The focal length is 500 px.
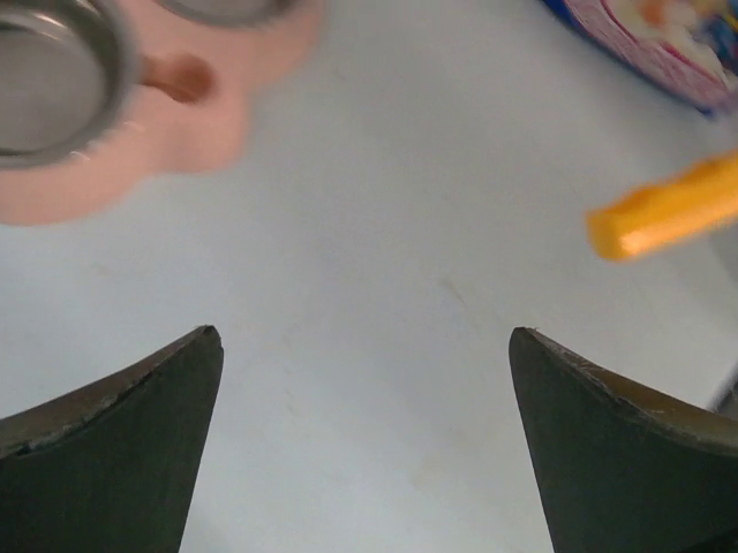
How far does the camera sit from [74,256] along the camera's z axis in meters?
0.309

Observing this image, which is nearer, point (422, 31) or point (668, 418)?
point (668, 418)

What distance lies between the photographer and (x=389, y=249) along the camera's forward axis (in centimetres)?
38.9

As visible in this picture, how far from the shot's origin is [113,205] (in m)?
0.322

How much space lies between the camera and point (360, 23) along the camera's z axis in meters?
0.412

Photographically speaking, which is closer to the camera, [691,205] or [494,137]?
[691,205]

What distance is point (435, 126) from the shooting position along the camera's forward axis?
42.2cm

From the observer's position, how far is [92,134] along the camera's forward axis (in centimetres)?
28.0

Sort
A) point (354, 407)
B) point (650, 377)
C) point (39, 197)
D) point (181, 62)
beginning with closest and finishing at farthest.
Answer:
point (39, 197)
point (181, 62)
point (354, 407)
point (650, 377)

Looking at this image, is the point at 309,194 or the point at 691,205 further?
the point at 309,194

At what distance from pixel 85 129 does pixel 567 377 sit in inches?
11.85

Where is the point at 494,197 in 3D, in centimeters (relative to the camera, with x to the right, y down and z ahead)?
(10.9, -6.9, 43.2)

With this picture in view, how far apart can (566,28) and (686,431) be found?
0.527 meters

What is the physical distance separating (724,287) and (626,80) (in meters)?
0.244

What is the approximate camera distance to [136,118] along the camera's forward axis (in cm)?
28.5

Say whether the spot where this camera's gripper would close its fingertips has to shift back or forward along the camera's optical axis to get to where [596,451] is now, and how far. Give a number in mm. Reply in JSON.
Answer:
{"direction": "back", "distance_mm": 57}

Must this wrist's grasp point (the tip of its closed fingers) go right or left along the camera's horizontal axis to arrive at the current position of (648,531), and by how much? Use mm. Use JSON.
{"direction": "right", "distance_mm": 45}

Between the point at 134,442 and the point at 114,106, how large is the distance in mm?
257

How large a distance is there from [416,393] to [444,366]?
31 millimetres

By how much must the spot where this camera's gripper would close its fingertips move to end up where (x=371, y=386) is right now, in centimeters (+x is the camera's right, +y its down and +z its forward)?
(0.4, 6.3, 21.6)

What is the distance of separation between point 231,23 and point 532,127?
0.280 m

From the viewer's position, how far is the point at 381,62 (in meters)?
0.413

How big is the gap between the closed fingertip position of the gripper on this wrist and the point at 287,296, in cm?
21.2

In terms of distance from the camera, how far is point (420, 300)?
0.391 meters

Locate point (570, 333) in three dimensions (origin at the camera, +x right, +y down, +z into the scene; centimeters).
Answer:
(17.9, 5.1, 44.0)

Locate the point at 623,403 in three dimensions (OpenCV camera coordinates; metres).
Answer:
(0.045, 0.023, 0.087)

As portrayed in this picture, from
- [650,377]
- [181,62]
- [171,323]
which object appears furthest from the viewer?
[650,377]
